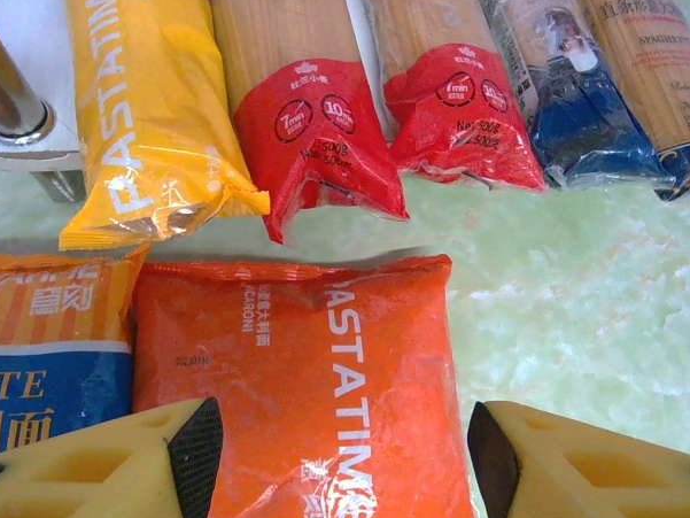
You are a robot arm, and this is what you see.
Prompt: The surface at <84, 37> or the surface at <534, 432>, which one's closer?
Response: the surface at <534, 432>

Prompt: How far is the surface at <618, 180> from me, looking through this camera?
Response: about 25.8 cm

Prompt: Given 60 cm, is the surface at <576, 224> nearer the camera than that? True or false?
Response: true

